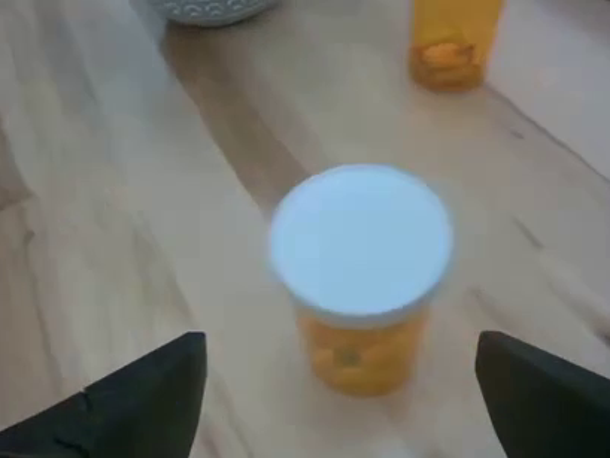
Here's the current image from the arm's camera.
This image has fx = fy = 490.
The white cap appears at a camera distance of 11.7 centimetres.
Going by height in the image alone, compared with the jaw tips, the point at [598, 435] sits lower.
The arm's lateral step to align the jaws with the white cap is 0.5 centimetres right.
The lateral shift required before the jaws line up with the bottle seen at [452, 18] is 5.7 centimetres right.
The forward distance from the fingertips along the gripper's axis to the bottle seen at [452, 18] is 14.0 centimetres.
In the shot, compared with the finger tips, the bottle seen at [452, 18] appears higher.
